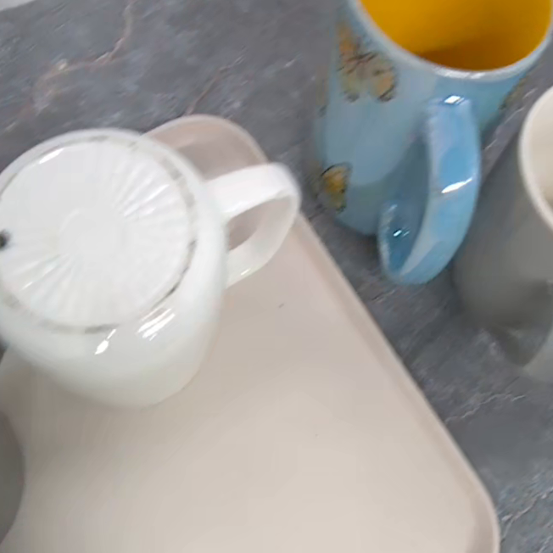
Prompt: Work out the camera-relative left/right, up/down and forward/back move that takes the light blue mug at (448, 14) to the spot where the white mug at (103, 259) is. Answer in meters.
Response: left: 0.139 / down: 0.112 / back: 0.058

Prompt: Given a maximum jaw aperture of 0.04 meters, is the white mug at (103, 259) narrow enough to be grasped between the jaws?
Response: no

